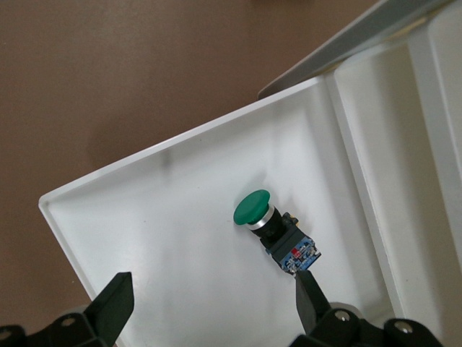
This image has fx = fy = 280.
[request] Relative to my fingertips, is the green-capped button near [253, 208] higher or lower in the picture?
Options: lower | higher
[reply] higher
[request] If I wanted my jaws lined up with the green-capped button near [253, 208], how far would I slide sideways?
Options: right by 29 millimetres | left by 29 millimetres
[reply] right by 29 millimetres
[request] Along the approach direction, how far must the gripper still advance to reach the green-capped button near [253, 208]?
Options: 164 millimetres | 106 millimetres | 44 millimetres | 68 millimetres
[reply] 68 millimetres
